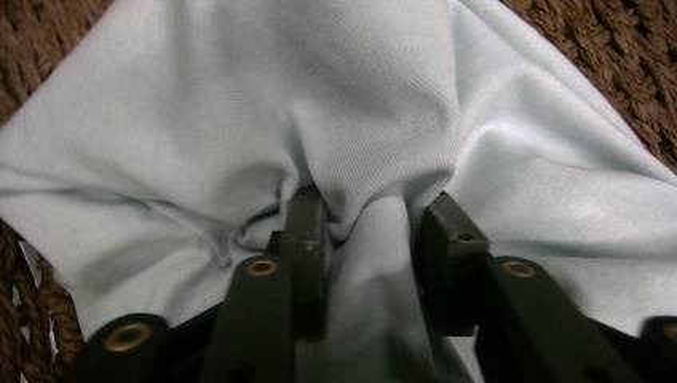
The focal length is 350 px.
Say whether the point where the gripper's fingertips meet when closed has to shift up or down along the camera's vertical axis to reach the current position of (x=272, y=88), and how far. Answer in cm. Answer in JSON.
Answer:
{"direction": "up", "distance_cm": 3.4}

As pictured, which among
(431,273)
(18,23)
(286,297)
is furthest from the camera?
(18,23)

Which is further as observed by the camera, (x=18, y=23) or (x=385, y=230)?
(x=18, y=23)

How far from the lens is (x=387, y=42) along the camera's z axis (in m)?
0.079

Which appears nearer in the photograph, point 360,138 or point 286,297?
point 286,297

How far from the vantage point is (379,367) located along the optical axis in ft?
0.247

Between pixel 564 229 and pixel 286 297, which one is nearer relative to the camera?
pixel 286 297

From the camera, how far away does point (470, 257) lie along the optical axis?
0.076 m

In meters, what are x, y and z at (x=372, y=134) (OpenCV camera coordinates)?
(0.009, -0.014, 0.087)

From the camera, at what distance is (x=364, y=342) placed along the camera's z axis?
0.077 meters

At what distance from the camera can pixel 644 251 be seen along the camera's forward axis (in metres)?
0.094

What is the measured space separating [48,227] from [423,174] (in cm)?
10.1

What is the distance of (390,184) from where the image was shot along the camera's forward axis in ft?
0.284

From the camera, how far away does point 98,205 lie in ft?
0.313

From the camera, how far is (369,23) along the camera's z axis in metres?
0.079

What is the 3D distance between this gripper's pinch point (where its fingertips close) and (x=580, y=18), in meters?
0.112

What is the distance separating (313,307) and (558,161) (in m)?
0.083

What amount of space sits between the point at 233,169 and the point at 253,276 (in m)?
0.035

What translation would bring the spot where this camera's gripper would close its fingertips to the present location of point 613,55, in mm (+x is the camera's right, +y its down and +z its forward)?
(94, -59, 16)

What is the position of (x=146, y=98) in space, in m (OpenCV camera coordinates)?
(-0.050, -0.024, 0.090)

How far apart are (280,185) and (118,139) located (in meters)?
0.043

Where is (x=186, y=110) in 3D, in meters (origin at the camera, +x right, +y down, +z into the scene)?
(-0.040, -0.021, 0.090)

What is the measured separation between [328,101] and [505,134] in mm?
56

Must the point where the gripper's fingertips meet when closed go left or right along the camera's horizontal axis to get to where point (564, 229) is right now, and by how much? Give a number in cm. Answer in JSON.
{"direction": "right", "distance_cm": 5.2}

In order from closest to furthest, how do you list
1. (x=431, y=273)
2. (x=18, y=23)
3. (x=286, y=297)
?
(x=286, y=297) → (x=431, y=273) → (x=18, y=23)

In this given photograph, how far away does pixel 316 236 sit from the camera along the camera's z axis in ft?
0.259

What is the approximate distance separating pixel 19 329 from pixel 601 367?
164mm
